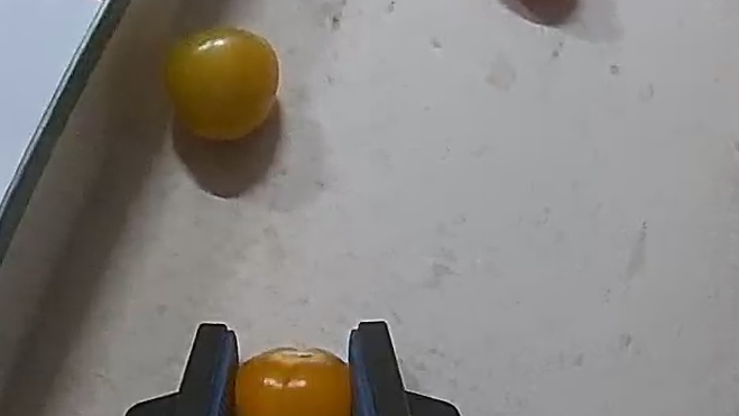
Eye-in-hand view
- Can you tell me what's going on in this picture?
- A dark two-fingered gripper holds a small orange tomato-like fruit above a pale, scuffed surface, with a yellow-green one lying nearby and part of a reddish object at the top edge.
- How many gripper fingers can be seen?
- Two fingers
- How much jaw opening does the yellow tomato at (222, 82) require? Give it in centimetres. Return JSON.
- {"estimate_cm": 2.2}
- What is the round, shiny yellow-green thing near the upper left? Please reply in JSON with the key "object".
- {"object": "a small tomato-like fruit, probably a cherry tomato"}
